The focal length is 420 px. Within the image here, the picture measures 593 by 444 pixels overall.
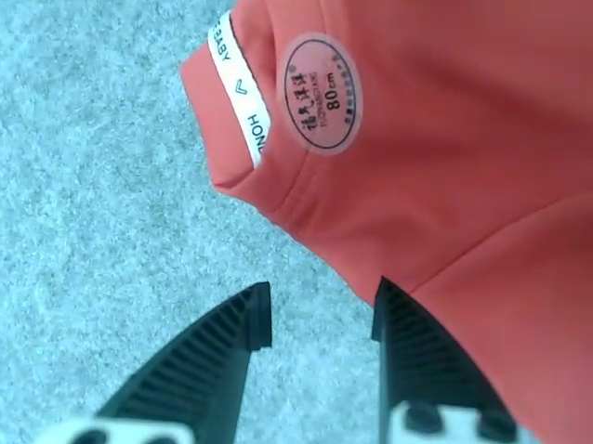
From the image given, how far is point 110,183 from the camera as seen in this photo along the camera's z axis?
0.186m

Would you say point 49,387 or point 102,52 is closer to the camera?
point 102,52

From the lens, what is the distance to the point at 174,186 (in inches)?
7.01

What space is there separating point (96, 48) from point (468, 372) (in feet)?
0.610

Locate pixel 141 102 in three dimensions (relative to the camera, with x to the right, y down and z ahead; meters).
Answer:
(-0.065, -0.051, 0.178)

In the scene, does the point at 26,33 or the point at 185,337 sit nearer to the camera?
the point at 185,337

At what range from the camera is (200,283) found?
0.592ft

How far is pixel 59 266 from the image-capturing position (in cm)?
19.9

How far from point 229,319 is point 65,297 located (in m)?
0.128

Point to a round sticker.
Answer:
[323,92]

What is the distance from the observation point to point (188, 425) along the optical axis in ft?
0.259

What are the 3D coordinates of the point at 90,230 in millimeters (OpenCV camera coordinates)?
(-94, 4, 192)

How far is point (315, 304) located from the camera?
0.168 m

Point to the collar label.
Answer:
(239, 87)

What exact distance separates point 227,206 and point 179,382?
93 millimetres

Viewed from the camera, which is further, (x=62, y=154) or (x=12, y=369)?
(x=12, y=369)

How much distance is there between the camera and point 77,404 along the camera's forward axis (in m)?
0.207

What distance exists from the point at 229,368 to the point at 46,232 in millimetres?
149

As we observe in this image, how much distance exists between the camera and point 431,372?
90 millimetres
